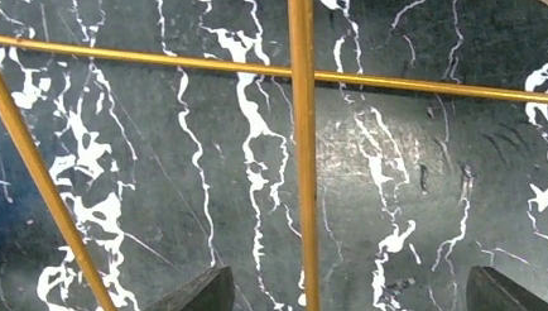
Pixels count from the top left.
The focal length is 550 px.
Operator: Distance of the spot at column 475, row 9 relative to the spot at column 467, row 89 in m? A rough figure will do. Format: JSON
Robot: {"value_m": 0.04}
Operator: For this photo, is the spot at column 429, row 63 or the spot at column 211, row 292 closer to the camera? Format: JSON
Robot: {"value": "spot at column 211, row 292"}
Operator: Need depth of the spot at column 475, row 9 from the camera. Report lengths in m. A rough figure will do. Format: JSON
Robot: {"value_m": 0.28}
